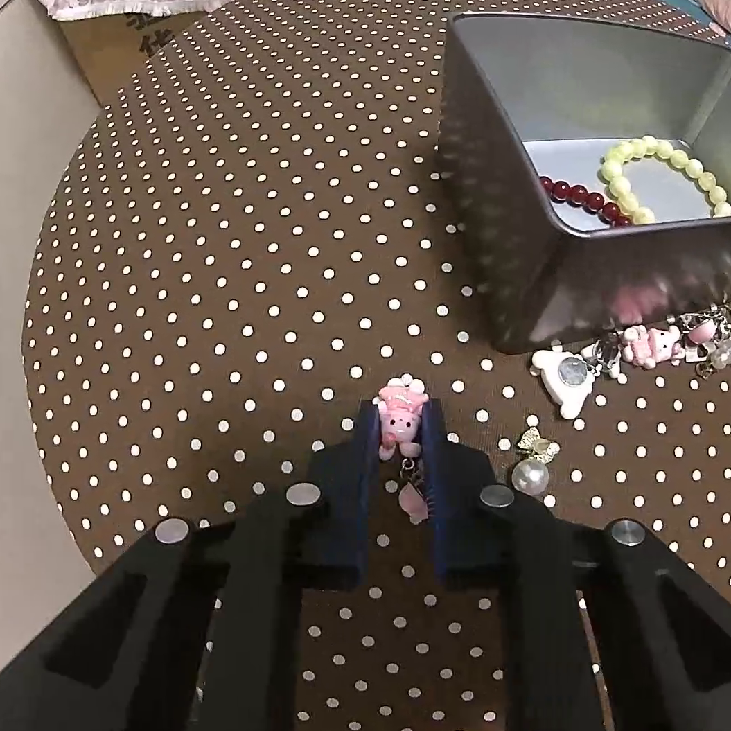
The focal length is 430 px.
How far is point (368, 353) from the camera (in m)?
0.143
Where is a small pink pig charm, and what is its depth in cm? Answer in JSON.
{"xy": [402, 400], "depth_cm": 12.3}
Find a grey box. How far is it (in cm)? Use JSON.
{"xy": [541, 93], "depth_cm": 15.6}
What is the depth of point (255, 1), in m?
0.264
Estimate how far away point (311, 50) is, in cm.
22.3
